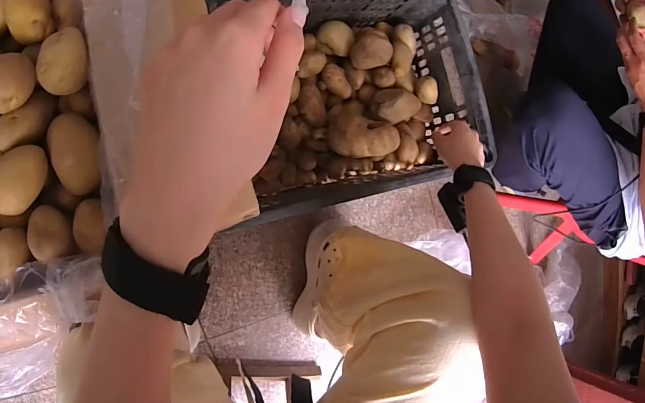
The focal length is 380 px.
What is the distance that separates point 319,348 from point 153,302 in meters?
0.707

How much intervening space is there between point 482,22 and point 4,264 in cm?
102.7

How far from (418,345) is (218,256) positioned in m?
0.477

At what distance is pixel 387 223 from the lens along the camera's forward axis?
85.0cm

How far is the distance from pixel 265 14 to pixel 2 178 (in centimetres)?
24.5

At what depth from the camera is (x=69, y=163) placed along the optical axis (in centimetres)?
25.7

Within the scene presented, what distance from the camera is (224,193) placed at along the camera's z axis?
0.165 metres

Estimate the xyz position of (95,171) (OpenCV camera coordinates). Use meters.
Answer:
(-0.182, -0.026, 0.265)

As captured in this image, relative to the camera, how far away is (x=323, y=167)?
709mm

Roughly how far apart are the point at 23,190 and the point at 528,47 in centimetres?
110.6

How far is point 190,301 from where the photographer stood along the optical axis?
16.2 cm

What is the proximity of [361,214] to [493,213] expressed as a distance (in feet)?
1.539

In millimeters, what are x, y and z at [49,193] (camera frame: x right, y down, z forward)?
(-246, -9, 278)

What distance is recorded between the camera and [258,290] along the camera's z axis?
75.6 cm

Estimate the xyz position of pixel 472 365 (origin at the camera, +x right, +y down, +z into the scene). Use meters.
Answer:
(0.155, 0.163, 0.336)

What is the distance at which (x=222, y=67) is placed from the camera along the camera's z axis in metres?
0.156

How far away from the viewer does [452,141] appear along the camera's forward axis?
1.572 ft

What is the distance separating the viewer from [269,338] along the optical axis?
76.2 centimetres
